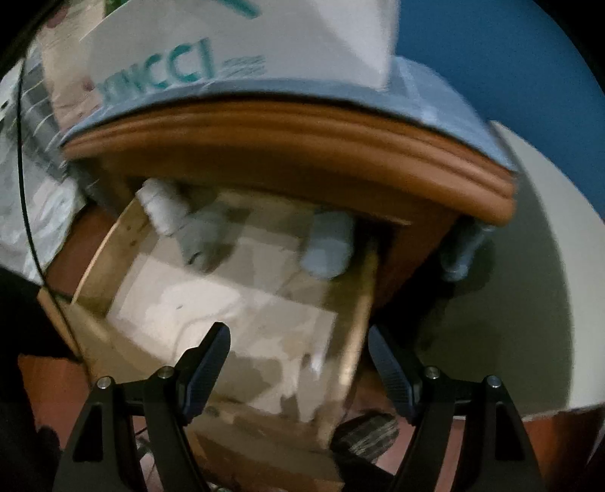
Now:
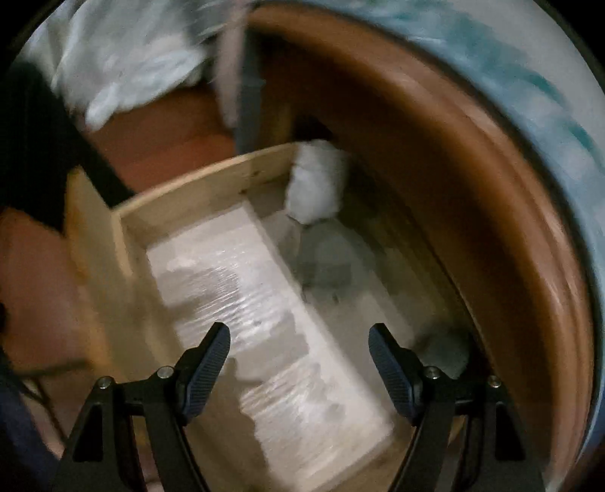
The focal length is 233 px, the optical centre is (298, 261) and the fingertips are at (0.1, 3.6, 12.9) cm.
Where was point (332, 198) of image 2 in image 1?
[174, 205]
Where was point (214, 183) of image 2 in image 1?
[112, 249]
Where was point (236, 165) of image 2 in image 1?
[115, 230]
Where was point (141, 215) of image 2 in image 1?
[85, 294]
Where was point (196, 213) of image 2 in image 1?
[116, 274]
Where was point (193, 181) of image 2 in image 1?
[99, 254]
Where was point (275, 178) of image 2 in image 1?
[143, 223]
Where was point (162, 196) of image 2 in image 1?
[89, 275]
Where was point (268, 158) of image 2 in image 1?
[129, 214]
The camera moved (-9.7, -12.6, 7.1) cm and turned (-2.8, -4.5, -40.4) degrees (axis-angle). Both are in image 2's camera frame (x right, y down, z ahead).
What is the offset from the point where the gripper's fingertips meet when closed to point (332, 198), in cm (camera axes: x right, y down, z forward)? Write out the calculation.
Match in image 1: (174, 205)
Lens distortion: too large to triangulate
Depth ≈ 24.5 cm
Right of the camera ≈ 3.8 cm
Down from the camera ≈ -6.8 cm
Offset = (right, down, depth) - fingertips = (3.8, -6.8, 24.5) - (0.1, 3.6, 12.9) = (3.7, -10.4, 11.6) cm
Between the fingers? no
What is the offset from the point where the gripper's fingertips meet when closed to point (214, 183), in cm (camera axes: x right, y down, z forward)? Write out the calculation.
Match in image 1: (112, 249)
Lens distortion: too large to triangulate
Depth ≈ 21.2 cm
Right of the camera ≈ -8.3 cm
Down from the camera ≈ -7.7 cm
Offset = (right, down, depth) - fingertips = (-8.3, -7.7, 21.2) - (0.1, 3.6, 12.9) = (-8.4, -11.3, 8.3) cm
Between the fingers? no
